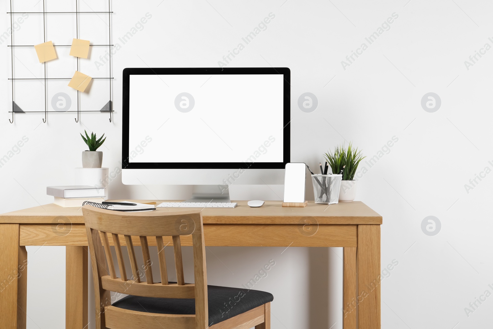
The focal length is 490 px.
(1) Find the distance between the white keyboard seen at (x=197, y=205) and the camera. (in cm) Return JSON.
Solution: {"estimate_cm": 170.8}
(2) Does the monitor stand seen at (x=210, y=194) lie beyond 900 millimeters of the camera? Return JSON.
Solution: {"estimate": true}
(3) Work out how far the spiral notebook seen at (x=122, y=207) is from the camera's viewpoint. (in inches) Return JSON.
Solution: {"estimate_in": 64.1}
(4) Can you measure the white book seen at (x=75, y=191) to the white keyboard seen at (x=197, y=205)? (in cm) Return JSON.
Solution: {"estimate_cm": 44.2}
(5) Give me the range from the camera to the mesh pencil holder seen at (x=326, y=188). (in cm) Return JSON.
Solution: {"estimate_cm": 181.7}
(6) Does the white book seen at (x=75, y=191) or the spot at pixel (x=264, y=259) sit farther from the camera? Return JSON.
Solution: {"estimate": "spot at pixel (x=264, y=259)"}
